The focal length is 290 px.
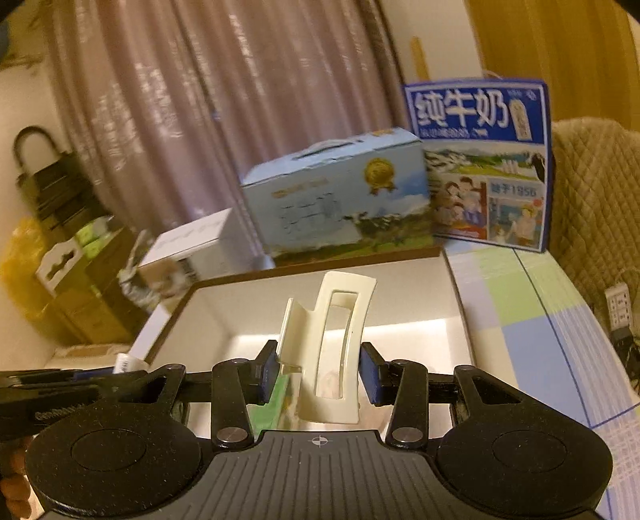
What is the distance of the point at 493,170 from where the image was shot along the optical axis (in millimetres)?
385

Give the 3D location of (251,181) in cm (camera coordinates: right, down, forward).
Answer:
(-10.4, -14.7, 43.5)

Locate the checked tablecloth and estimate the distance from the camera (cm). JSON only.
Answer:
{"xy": [540, 332], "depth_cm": 30.5}

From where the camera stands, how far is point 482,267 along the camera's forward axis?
0.435 meters

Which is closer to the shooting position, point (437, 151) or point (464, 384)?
point (464, 384)

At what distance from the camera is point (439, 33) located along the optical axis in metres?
0.472

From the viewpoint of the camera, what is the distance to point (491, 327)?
345 mm

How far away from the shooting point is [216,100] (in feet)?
3.736

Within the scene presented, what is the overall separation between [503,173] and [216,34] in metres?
1.345

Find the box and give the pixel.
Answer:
[456, 305]

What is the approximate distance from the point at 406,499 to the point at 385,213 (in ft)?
1.450

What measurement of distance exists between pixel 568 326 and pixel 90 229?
165.7cm

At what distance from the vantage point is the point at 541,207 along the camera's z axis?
1.196 feet

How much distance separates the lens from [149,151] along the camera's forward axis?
4.350 ft

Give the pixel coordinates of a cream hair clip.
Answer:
(332,348)

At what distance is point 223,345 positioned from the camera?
458 mm

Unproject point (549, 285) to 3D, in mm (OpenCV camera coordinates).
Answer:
(345, 12, 355)

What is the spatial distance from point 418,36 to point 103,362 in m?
1.604

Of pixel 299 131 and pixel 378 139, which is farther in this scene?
pixel 299 131
